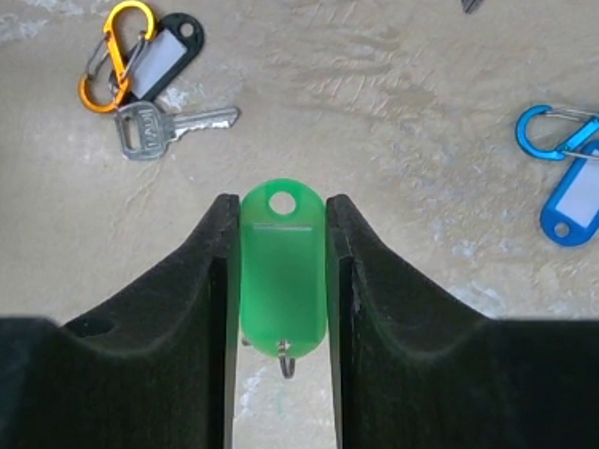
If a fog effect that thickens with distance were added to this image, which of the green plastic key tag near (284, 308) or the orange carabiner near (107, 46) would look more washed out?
the orange carabiner

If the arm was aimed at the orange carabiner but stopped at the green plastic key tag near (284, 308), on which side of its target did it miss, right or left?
right

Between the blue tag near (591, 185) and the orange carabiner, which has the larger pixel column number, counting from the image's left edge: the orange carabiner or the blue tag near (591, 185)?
the blue tag

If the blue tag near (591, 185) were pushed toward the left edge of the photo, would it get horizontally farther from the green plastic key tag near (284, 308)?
no

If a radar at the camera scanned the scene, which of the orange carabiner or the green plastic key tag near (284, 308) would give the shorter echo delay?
the green plastic key tag

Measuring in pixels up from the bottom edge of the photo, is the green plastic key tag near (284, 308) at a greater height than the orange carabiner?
no

